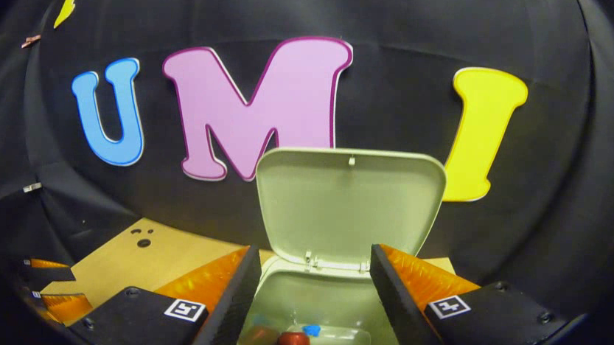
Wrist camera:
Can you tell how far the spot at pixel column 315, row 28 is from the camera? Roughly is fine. 0.30 m
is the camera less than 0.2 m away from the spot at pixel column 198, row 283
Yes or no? yes
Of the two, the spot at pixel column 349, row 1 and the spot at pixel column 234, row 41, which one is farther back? the spot at pixel column 234, row 41
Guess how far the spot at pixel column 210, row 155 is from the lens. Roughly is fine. 0.45 m
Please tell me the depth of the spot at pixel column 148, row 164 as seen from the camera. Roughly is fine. 0.50 m
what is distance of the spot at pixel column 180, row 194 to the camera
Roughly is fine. 0.55 m
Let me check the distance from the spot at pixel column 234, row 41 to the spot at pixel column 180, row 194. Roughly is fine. 0.44 m
